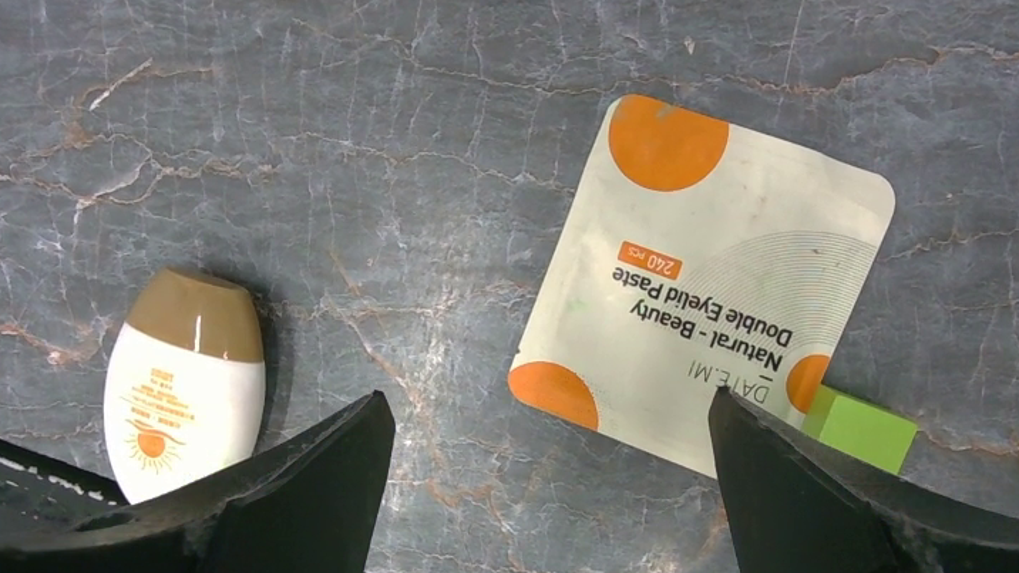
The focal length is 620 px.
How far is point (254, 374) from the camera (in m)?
0.224
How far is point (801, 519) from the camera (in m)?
0.094
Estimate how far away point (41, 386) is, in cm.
25.9
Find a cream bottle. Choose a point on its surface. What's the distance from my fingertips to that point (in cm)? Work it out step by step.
Where the fingertips would meet: at (549, 407), depth: about 15.0 cm
Cream bottle: at (184, 395), depth: about 21.9 cm
Forward = object depth - fingertip depth = 21.9 - 15.0 = 6.9 cm
Right of the fingertips: about -13.1 cm
Down from the fingertips: about 0.4 cm
Distance = sqrt(forward^2 + right^2 + down^2) = sqrt(6.9^2 + (-13.1)^2 + 0.4^2) = 14.8 cm
